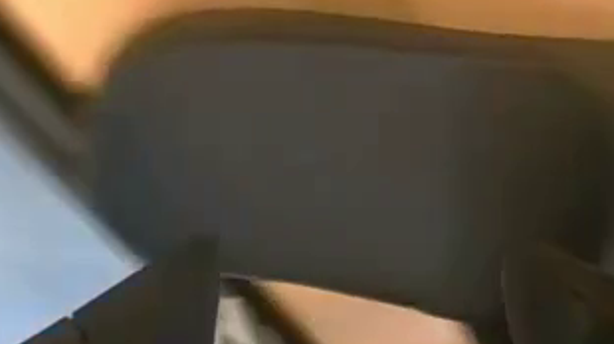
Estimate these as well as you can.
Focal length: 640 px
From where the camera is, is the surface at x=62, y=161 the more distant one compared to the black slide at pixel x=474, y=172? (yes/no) Yes
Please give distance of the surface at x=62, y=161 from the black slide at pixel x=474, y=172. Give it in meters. Best guess: 0.126 m.
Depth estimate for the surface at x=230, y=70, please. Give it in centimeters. I'd say 17.0 cm.
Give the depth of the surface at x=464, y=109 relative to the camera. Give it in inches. The surface at x=464, y=109 sits about 6.3 in away.
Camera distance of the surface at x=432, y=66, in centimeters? Close to 15.7 cm.
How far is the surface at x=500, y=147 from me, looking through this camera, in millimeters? Approximately 158 mm.
